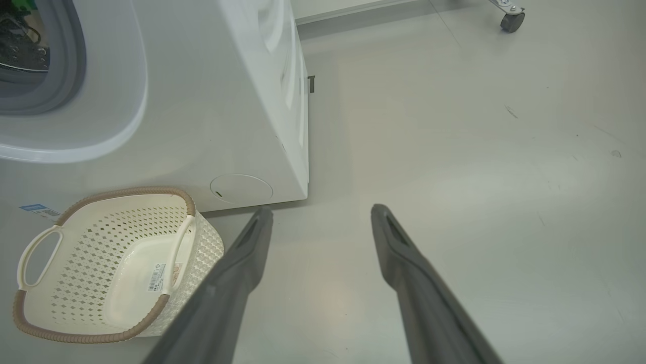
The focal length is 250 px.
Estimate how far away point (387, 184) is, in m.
0.50
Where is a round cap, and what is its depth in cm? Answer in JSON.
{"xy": [241, 188], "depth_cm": 44.8}
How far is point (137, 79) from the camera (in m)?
0.27
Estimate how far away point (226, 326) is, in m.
0.06
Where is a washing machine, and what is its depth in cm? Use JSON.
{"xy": [243, 101], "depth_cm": 28.7}
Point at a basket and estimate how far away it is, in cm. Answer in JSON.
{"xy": [125, 192], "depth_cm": 42.0}
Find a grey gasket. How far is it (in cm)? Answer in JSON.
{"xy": [70, 61], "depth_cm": 25.1}
